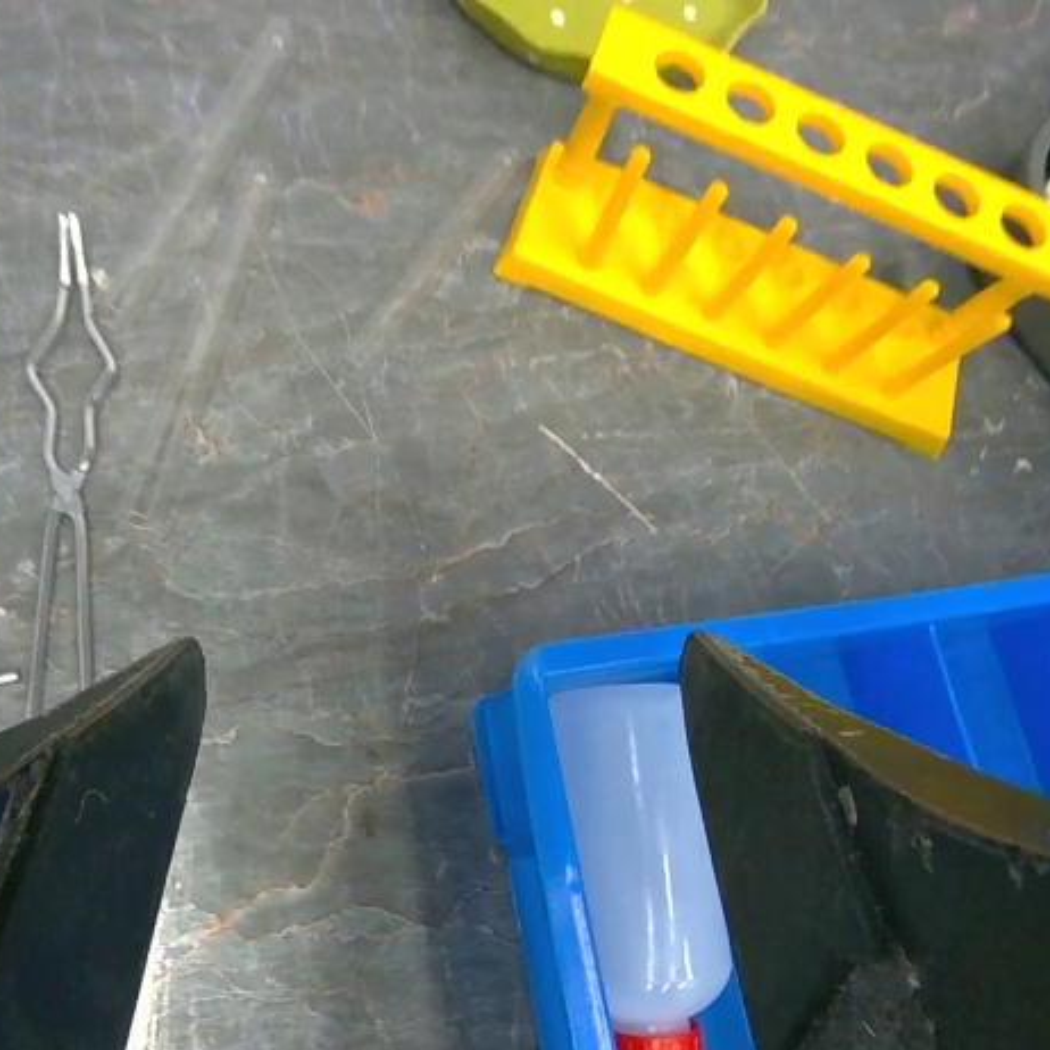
Which is it for the bottle to reach the yellow rack at (648,255): farther from the camera, or closer to it?
farther

In the image, should the yellow rack at (648,255) move up or down to reach the bottle?
down

